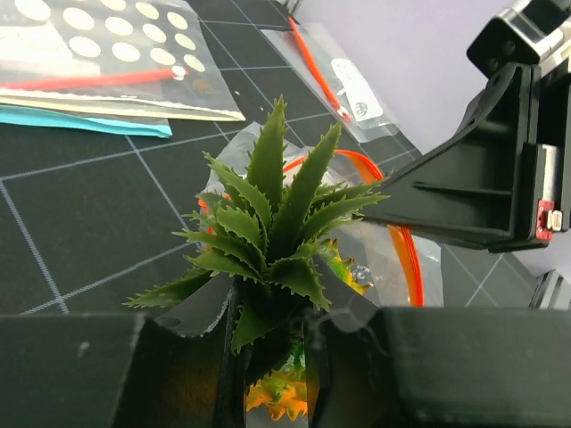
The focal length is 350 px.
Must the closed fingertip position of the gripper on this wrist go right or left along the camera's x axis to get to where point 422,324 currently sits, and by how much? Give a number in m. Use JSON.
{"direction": "right", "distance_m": 0.017}

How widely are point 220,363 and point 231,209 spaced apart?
0.147ft

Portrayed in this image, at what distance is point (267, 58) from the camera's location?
54.6 cm

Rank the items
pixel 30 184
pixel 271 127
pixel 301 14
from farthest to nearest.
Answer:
pixel 301 14
pixel 30 184
pixel 271 127

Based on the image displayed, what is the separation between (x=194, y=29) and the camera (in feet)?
1.602

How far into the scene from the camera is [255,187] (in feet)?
0.350

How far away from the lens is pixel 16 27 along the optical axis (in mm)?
341

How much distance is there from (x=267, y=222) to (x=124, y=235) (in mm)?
212

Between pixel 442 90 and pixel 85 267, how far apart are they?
594mm

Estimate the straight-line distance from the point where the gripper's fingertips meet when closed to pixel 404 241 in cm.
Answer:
9.3

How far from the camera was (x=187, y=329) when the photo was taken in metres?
0.067

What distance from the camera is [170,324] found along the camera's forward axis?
7.0cm

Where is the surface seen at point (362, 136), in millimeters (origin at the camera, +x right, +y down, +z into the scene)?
(117, -121, 538)

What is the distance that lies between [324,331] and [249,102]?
42.2 cm

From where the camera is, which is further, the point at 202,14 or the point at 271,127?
the point at 202,14

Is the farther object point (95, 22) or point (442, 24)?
point (442, 24)

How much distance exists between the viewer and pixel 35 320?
0.034 metres

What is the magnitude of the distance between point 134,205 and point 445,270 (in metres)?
0.373

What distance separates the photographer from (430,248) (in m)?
0.448

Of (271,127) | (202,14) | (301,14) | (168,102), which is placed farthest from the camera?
(301,14)

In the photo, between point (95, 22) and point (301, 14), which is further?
point (301, 14)

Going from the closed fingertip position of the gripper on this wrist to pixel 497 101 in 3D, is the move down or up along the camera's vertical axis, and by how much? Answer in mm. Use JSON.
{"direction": "up", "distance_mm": 81}

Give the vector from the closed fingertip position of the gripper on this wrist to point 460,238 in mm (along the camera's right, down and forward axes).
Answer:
(99, -6, 41)

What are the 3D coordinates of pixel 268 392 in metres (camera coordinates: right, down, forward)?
(-0.008, 0.084, 0.165)

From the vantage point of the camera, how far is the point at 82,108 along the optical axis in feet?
1.058

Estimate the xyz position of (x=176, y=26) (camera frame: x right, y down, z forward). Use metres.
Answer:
(-0.149, -0.257, 0.470)

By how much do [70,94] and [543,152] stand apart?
1.223ft
